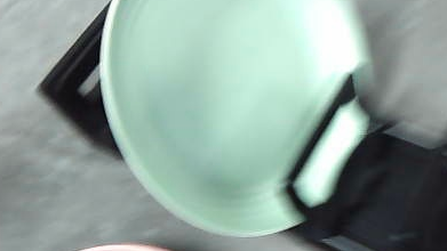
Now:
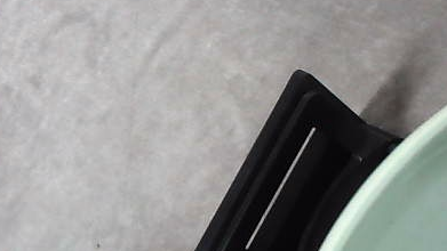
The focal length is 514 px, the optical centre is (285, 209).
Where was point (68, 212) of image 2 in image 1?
out of view
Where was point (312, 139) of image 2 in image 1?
hidden
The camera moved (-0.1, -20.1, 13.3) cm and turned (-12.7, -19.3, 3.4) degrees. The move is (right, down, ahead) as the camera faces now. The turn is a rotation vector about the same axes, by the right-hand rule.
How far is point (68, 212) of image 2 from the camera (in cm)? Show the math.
Same point in image 1: out of view, so can't triangulate
Depth by eye: about 44.1 cm
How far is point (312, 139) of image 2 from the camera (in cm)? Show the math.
Same point in image 1: hidden, so can't triangulate
Depth by eye: about 28.1 cm
